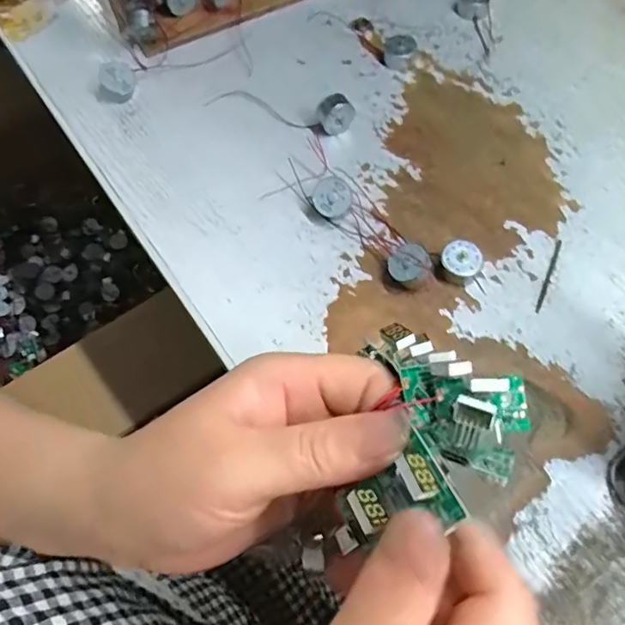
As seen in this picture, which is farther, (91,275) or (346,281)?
(91,275)

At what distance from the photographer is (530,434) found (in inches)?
10.53

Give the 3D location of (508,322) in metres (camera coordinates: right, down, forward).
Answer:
(0.111, 0.006, 0.298)

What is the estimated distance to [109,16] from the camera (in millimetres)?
438

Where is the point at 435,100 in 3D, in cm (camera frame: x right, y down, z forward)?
(8.9, -15.2, 37.8)

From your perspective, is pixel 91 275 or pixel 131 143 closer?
pixel 131 143

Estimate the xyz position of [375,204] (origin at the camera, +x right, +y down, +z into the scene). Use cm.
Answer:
(4.0, -6.9, 33.7)

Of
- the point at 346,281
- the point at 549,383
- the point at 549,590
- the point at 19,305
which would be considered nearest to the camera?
the point at 549,590

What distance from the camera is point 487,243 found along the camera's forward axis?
319 mm

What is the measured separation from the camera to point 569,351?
288 millimetres

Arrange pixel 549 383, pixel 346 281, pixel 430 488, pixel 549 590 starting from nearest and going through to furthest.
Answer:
pixel 430 488 → pixel 549 590 → pixel 549 383 → pixel 346 281

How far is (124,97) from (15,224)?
0.492 metres

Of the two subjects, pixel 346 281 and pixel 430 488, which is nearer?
pixel 430 488

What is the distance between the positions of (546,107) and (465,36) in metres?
0.089

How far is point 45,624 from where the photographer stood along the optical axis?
7.88 inches

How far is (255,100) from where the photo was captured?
37.7cm

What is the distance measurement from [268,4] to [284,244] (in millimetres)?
227

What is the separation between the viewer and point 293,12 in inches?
16.48

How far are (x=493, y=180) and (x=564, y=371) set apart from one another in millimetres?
130

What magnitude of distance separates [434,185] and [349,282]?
9.1 centimetres

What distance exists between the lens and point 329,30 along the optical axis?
1.350 ft

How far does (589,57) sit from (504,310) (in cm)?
21.8

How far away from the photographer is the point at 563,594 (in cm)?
23.7
